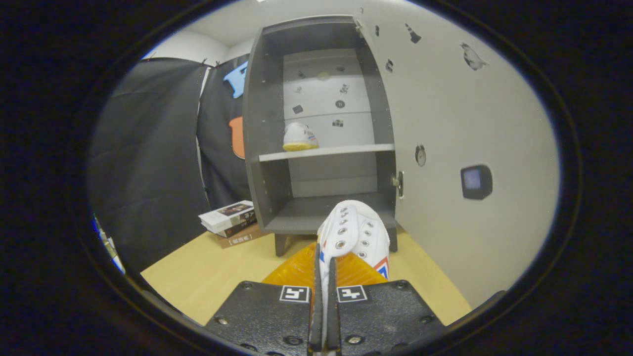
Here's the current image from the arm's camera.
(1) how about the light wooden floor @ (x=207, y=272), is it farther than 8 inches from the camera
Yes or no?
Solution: Yes
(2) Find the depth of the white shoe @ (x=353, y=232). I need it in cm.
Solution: Close to 13 centimetres.
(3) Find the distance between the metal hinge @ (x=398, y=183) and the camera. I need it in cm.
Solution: About 32 centimetres from the camera.
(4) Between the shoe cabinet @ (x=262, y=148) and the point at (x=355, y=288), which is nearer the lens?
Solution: Closer: the point at (x=355, y=288)
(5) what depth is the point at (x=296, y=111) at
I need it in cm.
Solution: About 60 centimetres.
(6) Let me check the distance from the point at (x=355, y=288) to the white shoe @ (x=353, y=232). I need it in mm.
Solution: Roughly 70 millimetres in a straight line.
